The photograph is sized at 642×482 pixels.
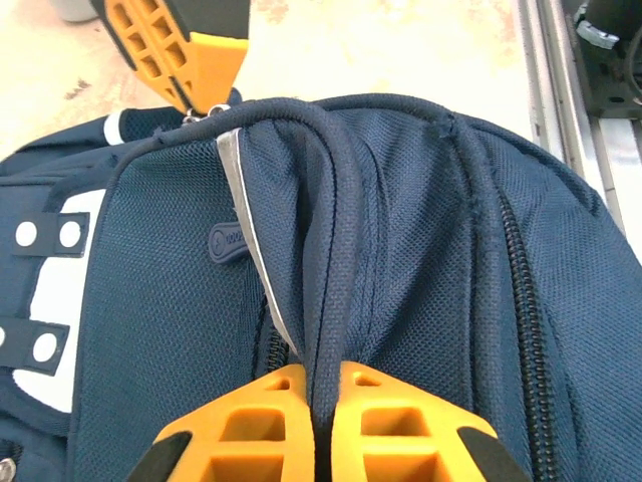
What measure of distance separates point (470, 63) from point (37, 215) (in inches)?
14.04

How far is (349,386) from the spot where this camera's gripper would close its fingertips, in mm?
18

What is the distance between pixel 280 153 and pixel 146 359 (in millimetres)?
85

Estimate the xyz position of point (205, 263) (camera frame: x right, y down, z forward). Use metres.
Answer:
(-0.038, 0.009, 0.133)

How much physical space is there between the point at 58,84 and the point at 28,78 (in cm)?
4.3

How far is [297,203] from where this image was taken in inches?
3.83

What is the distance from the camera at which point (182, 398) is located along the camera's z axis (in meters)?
0.125

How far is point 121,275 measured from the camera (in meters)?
0.143

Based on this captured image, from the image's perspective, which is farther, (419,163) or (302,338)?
(419,163)

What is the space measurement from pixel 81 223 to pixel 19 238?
0.044 meters

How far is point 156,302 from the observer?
0.134 meters

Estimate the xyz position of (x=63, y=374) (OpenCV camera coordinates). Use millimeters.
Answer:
(-118, 63, 180)

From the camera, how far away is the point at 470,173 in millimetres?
100

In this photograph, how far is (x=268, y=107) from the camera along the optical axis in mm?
102

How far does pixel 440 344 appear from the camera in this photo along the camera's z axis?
89 mm

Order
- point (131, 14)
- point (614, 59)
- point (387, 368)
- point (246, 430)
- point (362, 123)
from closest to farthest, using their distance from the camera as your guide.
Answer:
1. point (246, 430)
2. point (387, 368)
3. point (362, 123)
4. point (131, 14)
5. point (614, 59)

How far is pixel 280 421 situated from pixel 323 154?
5.6cm

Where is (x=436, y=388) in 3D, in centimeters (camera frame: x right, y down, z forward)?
(2.7, 3.3, 8.6)

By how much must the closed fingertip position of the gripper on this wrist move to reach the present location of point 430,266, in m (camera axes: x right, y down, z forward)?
(0.028, -0.027, 0.004)

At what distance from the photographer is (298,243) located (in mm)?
95

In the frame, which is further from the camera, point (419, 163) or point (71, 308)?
point (71, 308)

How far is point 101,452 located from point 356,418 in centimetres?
11.7

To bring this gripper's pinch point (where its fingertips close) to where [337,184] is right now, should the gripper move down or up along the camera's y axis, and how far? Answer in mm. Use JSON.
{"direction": "up", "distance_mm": 46}

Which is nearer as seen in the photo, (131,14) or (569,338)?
(569,338)

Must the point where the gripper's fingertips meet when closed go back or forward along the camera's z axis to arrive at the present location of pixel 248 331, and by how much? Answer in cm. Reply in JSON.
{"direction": "forward", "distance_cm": 2.8}

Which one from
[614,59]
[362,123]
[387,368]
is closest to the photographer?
[387,368]

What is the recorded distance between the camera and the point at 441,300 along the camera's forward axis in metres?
0.092
